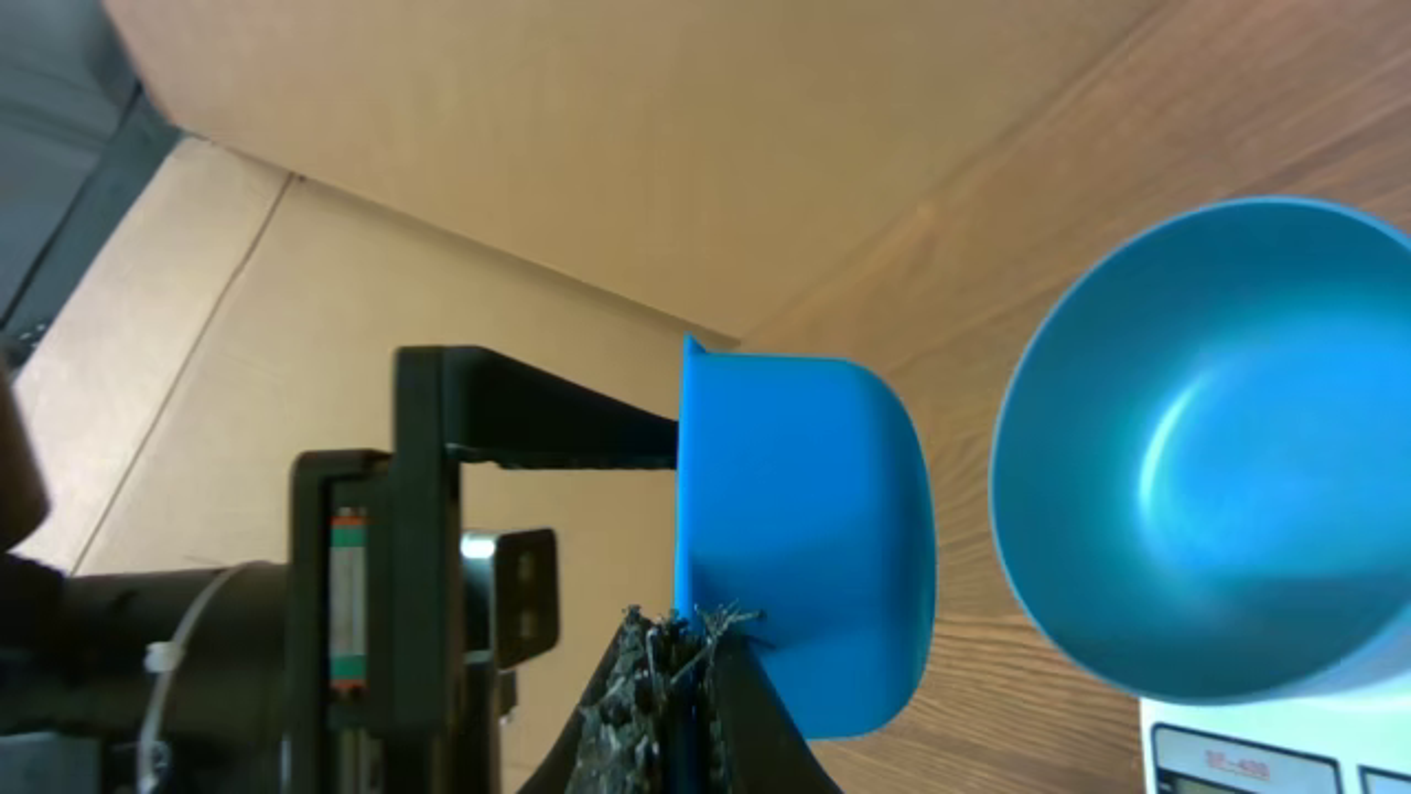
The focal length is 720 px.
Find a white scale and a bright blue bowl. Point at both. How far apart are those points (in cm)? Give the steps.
White scale: pixel (1315, 746), depth ≈ 24.3 cm
Bright blue bowl: pixel (1202, 462), depth ≈ 29.1 cm
Gap in the image plane ≈ 9.3 cm
Depth gap = 29.1 − 24.3 = 4.8 cm
Straight-line distance = √(gap in the image plane² + depth gap²) = √(9.3² + 4.8²) = 10.5 cm
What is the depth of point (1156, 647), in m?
0.25
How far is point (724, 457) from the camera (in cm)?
10.8
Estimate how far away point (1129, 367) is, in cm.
30.6
